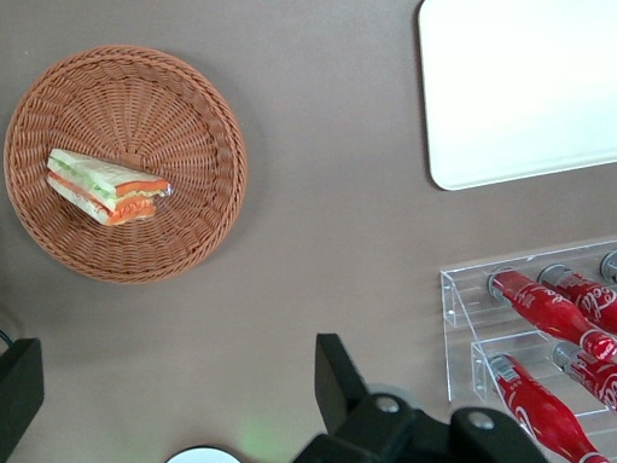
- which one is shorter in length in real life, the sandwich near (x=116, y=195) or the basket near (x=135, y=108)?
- The sandwich.
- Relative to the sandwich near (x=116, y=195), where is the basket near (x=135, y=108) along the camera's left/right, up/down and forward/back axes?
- 0.1 inches right; 4.3 inches up; 3.3 inches forward.
